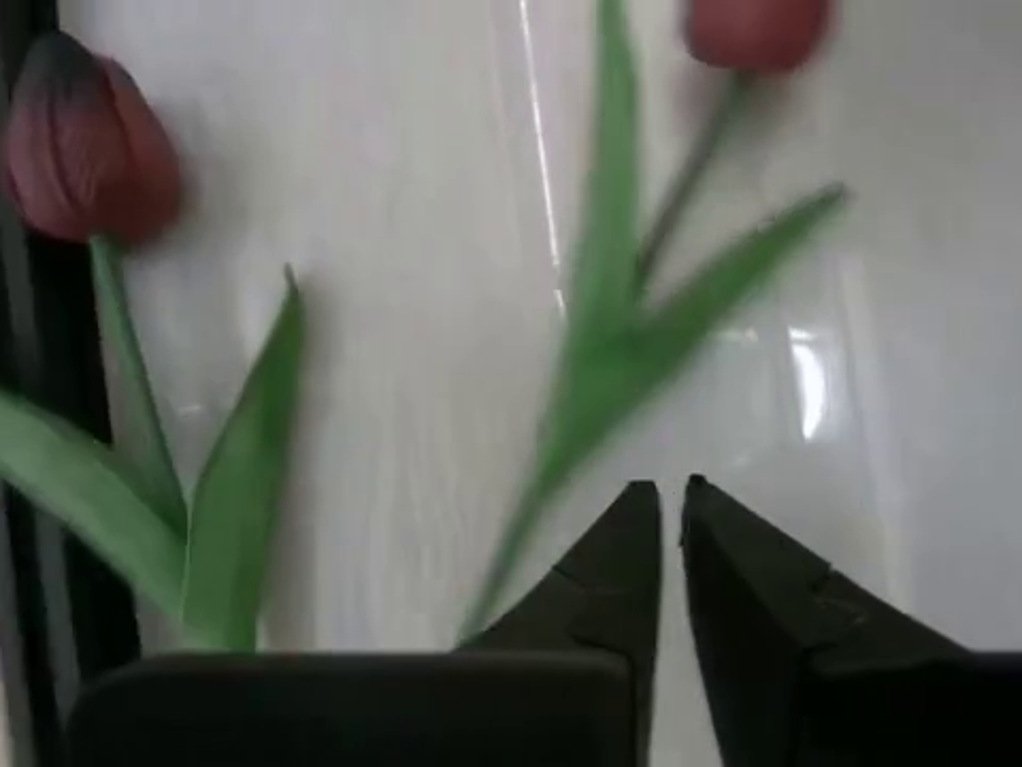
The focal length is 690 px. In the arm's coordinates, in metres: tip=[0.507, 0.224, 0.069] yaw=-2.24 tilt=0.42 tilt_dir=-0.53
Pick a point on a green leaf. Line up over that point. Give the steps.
Green leaf: pixel (237, 491)
Spot straight below the gripper: (668, 483)
Error right in the picture ≈ -0.102 m
Error up in the picture ≈ -0.002 m
Picture right, in the arm's axes = (cos(yaw), sin(yaw)) = (cos(-2.24), sin(-2.24)) = (-0.620, -0.784)
Picture up, in the arm's axes = (-sin(yaw), cos(yaw)) = (0.784, -0.620)
Move = error right · picture right + error up · picture up = -0.102 · (-0.620, -0.784) + (-0.002) · (0.784, -0.620) = (0.062, 0.081) m
New position = tip + move = (0.507, 0.224) + (0.062, 0.081) = (0.569, 0.305) m
Length of the move = √(0.062² + 0.081²) = 0.102 m
Lined up before the move (within 0.02 m)? 0.102 ≥ 0.02, so no
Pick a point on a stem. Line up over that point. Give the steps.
Stem: pixel (143, 446)
Spot straight below the gripper: (668, 483)
Error right in the picture ≈ -0.126 m
Error up in the picture ≈ 0.009 m
Picture right, in the arm's axes = (cos(yaw), sin(yaw)) = (cos(-2.24), sin(-2.24)) = (-0.620, -0.784)
Picture up, in the arm's axes = (-sin(yaw), cos(yaw)) = (0.784, -0.620)
Move = error right · picture right + error up · picture up = -0.126 · (-0.620, -0.784) + 0.009 · (0.784, -0.620) = (0.085, 0.093) m
New position = tip + move = (0.507, 0.224) + (0.085, 0.093) = (0.592, 0.317) m
Length of the move = √(0.085² + 0.093²) = 0.126 m
Lined up before the move (within 0.02 m)? 0.126 ≥ 0.02, so no
